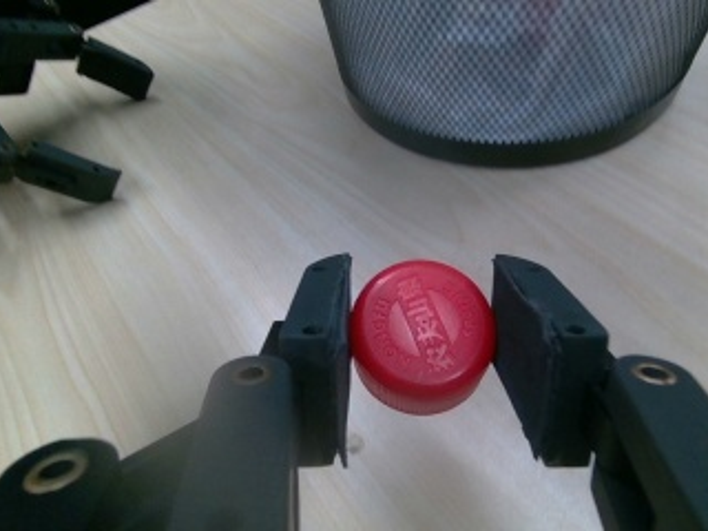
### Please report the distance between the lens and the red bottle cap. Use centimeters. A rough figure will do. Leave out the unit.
9

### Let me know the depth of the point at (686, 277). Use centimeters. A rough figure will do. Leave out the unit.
18

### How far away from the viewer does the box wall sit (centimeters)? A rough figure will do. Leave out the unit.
not found

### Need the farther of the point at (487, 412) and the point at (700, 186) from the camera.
point at (700, 186)

